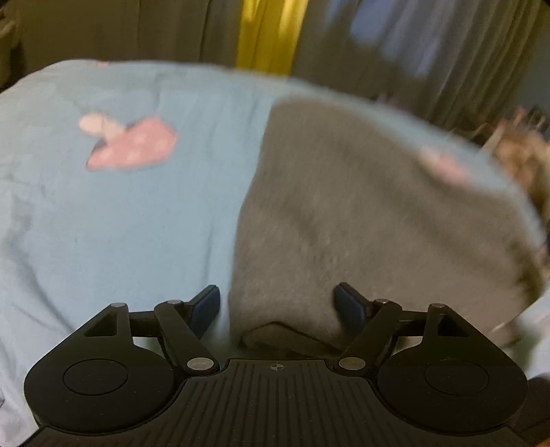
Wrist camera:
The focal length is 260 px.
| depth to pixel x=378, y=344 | 6.7 cm. |
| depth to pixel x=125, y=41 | 76.7 cm. |
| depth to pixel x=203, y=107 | 29.8 cm. |
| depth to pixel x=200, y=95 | 31.5 cm. |
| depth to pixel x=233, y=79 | 39.3 cm. |
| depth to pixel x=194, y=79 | 37.8 cm. |
